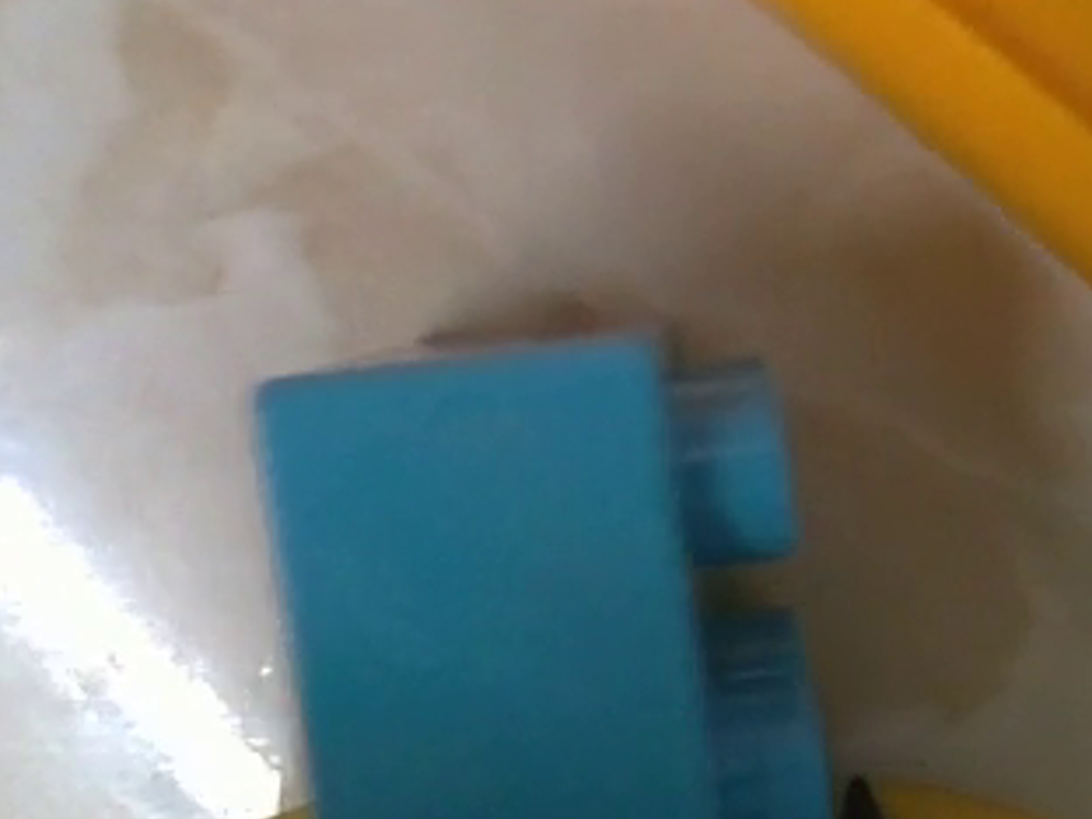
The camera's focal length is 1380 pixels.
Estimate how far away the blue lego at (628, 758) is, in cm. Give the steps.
Actual size ≈ 2.5 cm
Opposite edges: (317, 796), (817, 735)
Apparent size = √((817 - 317)² + (796 - 735)²) = 504 px
Distance = focal length · actual size / apparent size = 1380 · 2.5 / 504 = 6.8 cm
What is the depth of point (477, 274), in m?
0.10
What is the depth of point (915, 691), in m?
0.09
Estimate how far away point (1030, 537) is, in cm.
9.2
